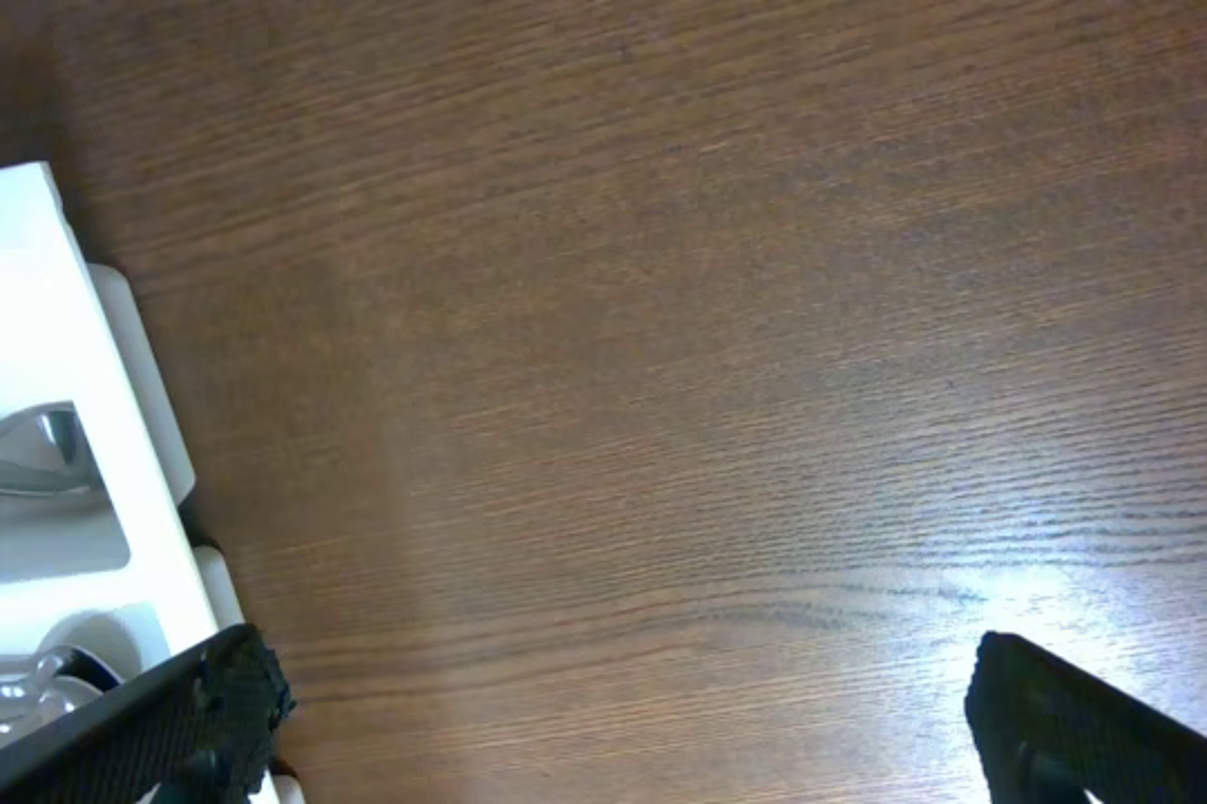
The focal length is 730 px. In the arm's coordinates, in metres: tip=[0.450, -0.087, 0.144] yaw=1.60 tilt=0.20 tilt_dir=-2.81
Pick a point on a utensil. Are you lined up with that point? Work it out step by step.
Utensil: pixel (27, 456)
Spot straight below the gripper: (649, 396)
Error right in the image: about -0.223 m
Error up in the image: about -0.026 m
Image right, in the arm's axes = (cos(yaw), sin(yaw)) = (cos(1.60), sin(1.60)) = (-0.029, 1.000)
Image up, in the arm's axes = (-sin(yaw), cos(yaw)) = (-1.000, -0.029)
Move = error right * image right + error up * image up = -0.223 * (-0.029, 1.000) + (-0.026) * (-1.000, -0.029) = (0.032, -0.222) m
New position = tip + move = (0.450, -0.087) + (0.032, -0.222) = (0.482, -0.309) m
Length of the move = sqrt(0.032^2 + (-0.222)^2) = 0.224 m
Lined up (within 0.02 m)? 0.224 >= 0.02, so no
